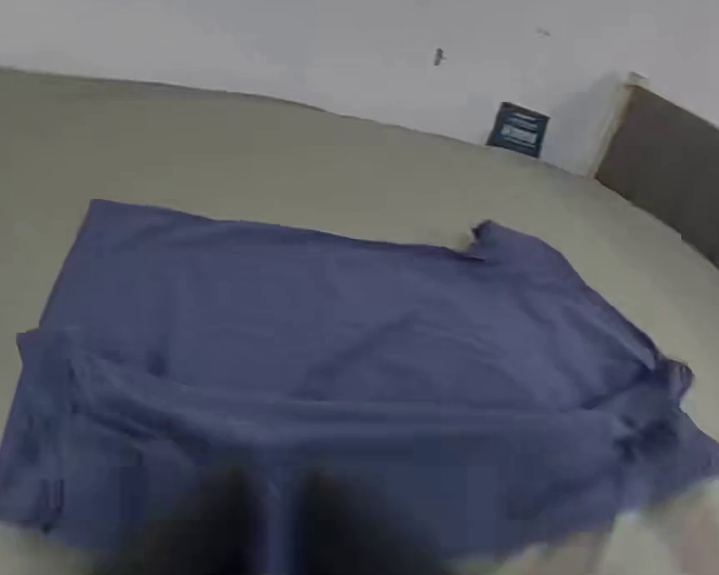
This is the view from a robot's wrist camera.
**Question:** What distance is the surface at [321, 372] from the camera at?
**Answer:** 0.366 metres

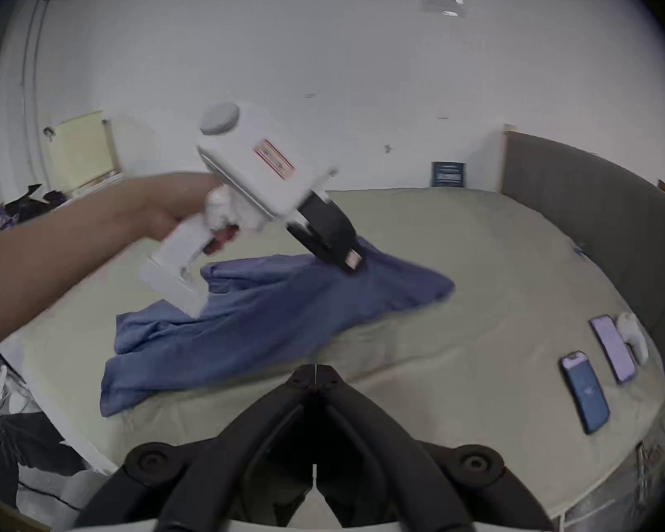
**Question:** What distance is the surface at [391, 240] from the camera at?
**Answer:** 0.621 metres

